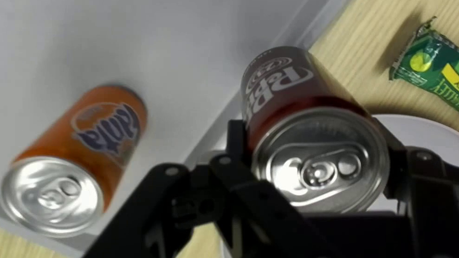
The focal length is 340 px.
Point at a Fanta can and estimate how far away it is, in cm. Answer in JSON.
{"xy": [99, 133], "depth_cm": 20.3}
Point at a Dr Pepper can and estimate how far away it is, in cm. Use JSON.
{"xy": [281, 82], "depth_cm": 16.0}
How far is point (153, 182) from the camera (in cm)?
11.0
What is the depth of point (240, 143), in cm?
14.3
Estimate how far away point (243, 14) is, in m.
0.25
